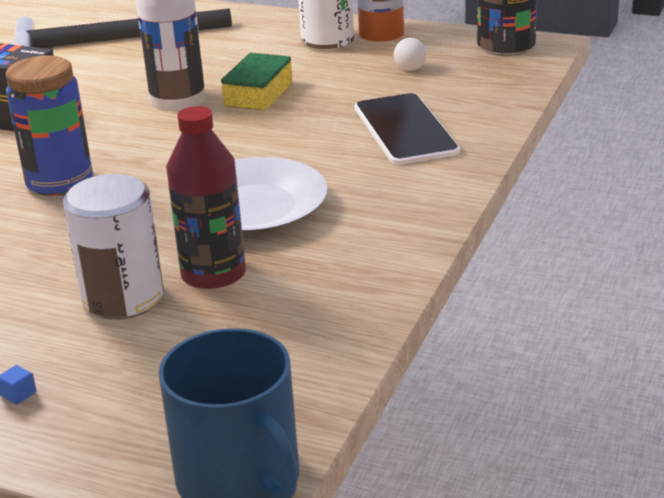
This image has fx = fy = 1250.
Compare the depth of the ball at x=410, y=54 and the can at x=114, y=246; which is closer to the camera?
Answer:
The can, I think.
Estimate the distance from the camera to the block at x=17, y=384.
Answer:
Estimated at 991 mm.
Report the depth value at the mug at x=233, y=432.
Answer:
About 838 mm from the camera.
